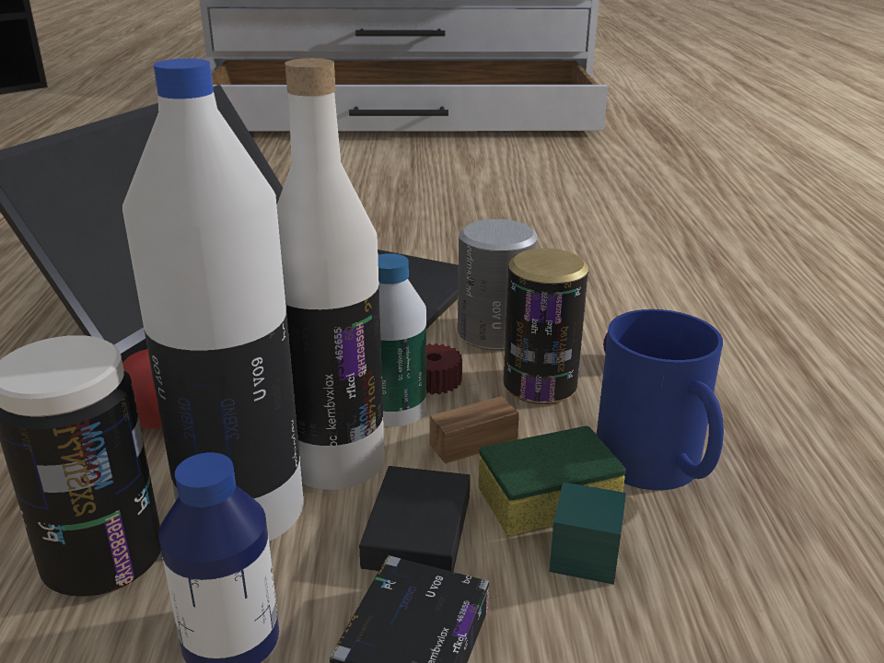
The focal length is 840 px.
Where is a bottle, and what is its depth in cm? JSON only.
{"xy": [401, 343], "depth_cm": 66.4}
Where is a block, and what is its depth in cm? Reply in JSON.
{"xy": [472, 428], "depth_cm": 65.2}
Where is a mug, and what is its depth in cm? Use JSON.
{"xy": [661, 398], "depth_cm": 59.1}
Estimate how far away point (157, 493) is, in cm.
62.2
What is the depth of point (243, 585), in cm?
45.6
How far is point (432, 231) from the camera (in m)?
1.09
